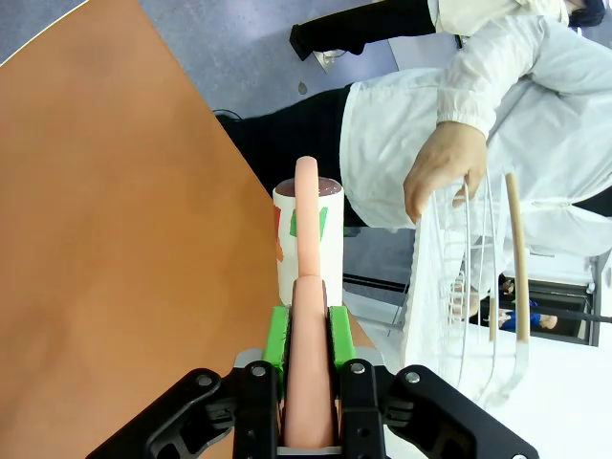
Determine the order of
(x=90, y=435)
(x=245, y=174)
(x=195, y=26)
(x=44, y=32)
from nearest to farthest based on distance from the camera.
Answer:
(x=44, y=32), (x=90, y=435), (x=245, y=174), (x=195, y=26)

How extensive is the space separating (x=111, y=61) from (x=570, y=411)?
1.935 metres

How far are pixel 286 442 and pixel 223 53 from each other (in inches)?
60.30

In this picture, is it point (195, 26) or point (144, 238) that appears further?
point (195, 26)

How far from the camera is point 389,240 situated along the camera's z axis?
2987 millimetres

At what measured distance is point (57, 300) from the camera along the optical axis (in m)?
0.295

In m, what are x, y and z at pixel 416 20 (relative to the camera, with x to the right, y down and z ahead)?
(0.510, -0.981, 1.320)

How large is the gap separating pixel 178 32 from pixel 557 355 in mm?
2219

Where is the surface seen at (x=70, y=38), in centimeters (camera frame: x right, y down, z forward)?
(-25.2, -21.1, 26.8)

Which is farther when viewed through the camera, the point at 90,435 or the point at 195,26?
the point at 195,26

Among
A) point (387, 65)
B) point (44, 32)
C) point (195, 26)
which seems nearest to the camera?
point (44, 32)

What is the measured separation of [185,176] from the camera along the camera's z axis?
422 mm

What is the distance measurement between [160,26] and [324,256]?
1.316m

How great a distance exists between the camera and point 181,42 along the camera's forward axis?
45.34 inches

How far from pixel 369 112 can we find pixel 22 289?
2.062 feet

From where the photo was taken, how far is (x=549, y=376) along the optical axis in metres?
1.266

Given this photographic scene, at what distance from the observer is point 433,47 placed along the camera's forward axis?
3.014 metres

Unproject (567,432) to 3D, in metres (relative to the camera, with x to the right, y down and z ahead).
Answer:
(1.195, 0.901, 1.056)

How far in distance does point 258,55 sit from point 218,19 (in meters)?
0.282

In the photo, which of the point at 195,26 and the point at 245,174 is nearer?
the point at 245,174

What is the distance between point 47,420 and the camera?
27.2 centimetres

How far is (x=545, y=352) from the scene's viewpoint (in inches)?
52.99

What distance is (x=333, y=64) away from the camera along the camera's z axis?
6.546 ft
